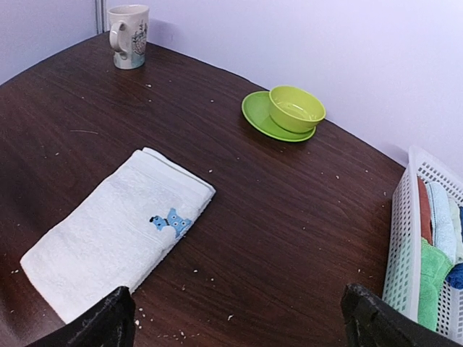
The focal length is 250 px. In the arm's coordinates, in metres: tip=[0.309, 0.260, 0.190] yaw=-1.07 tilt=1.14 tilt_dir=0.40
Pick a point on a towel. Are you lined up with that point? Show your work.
Towel: pixel (124, 228)
Going straight down, the gripper lands at: (205, 330)
Offset right in the picture ≈ -0.104 m
Offset up in the picture ≈ 0.106 m
Picture right, in the arm's axes = (cos(yaw), sin(yaw)) = (cos(-1.07), sin(-1.07)) = (0.480, -0.877)
Picture up, in the arm's axes = (-sin(yaw), cos(yaw)) = (0.877, 0.480)
Move = offset right × picture right + offset up × picture up = -0.104 × (0.480, -0.877) + 0.106 × (0.877, 0.480) = (0.043, 0.142) m
Target = tip + move = (0.309, 0.260) + (0.043, 0.142) = (0.352, 0.402) m
Distance to move = √(0.043² + 0.142²) = 0.148 m
Lined up (within 0.02 m)? 0.148 ≥ 0.02, so no
